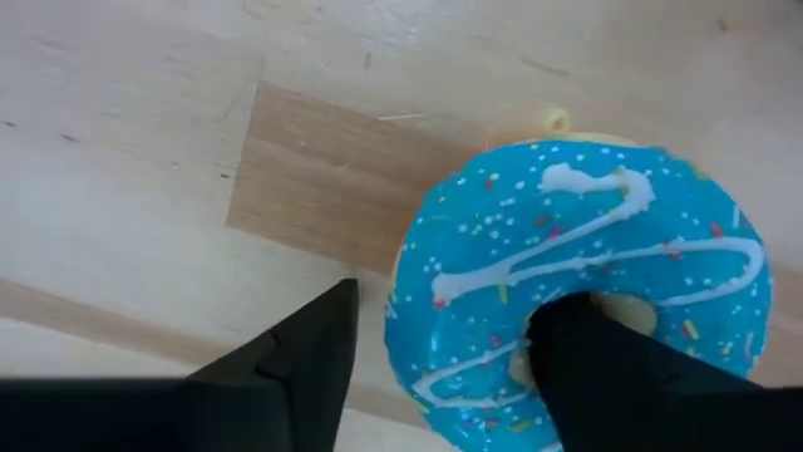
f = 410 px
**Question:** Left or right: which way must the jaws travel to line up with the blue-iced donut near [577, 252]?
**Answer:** I'm going with right.

